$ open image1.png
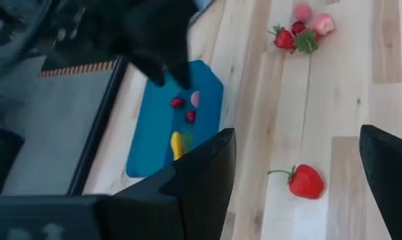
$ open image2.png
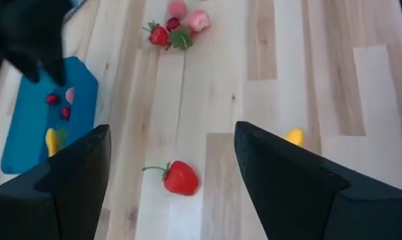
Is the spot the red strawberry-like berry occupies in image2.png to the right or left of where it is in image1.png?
Left.
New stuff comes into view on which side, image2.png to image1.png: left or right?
Left.
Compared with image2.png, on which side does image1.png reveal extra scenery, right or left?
Left.
